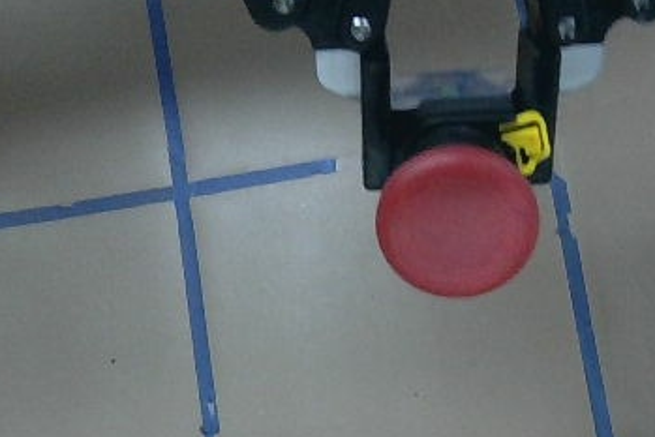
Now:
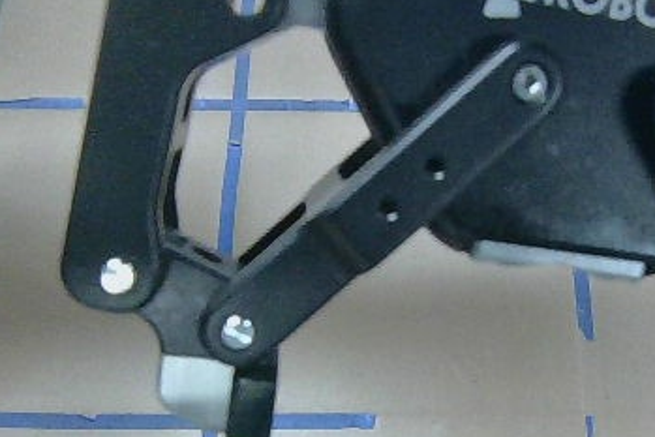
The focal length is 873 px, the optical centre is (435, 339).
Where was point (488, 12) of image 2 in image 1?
moved
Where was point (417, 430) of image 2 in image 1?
hidden
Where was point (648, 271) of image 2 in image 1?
moved
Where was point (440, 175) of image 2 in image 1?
moved
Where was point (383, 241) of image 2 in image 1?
moved
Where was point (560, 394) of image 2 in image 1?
hidden
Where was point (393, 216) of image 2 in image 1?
moved
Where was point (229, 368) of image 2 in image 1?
moved
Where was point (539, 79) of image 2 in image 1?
out of view
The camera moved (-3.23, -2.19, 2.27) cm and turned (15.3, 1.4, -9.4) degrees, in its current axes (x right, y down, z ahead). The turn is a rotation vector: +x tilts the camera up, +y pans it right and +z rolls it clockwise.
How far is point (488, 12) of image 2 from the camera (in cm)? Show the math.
Same point in image 1: it moved, so can't triangulate
Depth ≈ 13.1 cm
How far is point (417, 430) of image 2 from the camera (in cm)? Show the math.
Same point in image 1: hidden, so can't triangulate
Depth ≈ 54.3 cm
